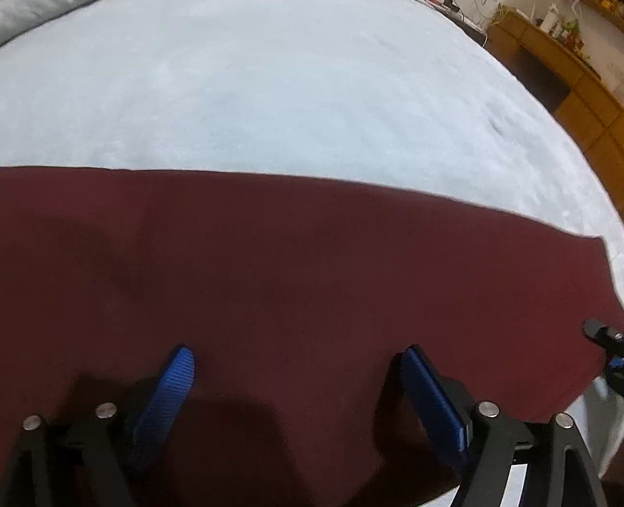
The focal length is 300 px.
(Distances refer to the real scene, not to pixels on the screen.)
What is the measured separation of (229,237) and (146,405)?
0.088 meters

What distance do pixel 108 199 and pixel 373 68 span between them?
31.1cm

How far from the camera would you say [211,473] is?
0.084m

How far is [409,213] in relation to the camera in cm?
17.7

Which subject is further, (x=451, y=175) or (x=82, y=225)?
(x=451, y=175)

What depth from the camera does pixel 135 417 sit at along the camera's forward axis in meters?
0.060

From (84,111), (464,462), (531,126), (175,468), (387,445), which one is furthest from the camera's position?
(531,126)

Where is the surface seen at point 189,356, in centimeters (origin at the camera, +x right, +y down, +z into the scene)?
(-4.6, 3.8, 10.2)

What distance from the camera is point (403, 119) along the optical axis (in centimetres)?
24.9

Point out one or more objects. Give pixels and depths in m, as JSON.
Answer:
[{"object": "pale blue bed", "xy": [275, 83], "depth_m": 0.234}]

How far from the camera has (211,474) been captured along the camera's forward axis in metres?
0.084

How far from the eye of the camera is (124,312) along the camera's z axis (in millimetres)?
107

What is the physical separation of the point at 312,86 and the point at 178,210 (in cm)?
18.2

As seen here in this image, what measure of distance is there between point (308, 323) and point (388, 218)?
0.081 metres

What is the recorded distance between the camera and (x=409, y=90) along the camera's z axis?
0.290 meters

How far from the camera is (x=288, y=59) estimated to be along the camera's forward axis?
0.883ft

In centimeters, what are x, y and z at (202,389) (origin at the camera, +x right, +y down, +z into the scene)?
(-4.1, 5.2, 10.0)

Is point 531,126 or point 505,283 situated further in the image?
point 531,126
